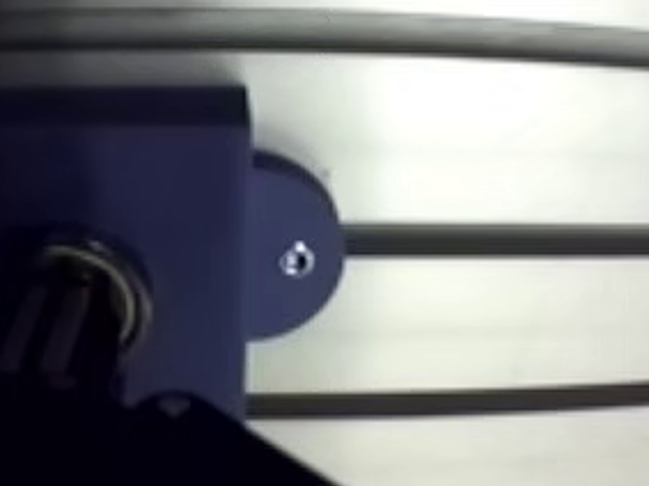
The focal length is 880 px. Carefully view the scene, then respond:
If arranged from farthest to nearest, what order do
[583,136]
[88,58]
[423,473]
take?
[423,473] > [583,136] > [88,58]

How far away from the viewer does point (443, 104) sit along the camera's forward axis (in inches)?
7.65

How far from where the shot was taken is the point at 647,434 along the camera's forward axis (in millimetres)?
251

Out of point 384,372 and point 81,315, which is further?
point 384,372

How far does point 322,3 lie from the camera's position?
0.590ft

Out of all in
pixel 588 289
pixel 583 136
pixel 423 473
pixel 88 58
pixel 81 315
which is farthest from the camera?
pixel 423 473

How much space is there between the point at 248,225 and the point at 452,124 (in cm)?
5.1

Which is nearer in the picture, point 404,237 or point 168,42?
point 168,42

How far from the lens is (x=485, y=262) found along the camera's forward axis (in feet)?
0.705

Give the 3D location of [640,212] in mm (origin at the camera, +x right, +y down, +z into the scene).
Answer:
(80, -8, 213)

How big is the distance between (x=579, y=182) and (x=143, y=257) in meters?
0.105

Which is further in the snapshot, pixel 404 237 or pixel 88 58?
pixel 404 237

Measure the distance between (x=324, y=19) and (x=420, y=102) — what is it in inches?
1.10

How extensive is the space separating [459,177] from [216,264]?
6.2 cm

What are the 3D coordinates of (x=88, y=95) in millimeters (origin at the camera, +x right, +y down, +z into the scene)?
(-49, -31, 176)

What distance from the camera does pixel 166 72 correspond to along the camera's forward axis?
0.183 meters

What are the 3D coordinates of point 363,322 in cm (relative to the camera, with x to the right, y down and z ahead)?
(1.0, 2.0, 21.9)

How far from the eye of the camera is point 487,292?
219mm

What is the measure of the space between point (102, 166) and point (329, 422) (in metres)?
0.103

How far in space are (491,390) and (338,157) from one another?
0.085 meters

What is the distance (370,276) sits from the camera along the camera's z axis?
0.700 feet

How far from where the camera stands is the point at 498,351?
22.8 centimetres

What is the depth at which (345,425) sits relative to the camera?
23.5 centimetres
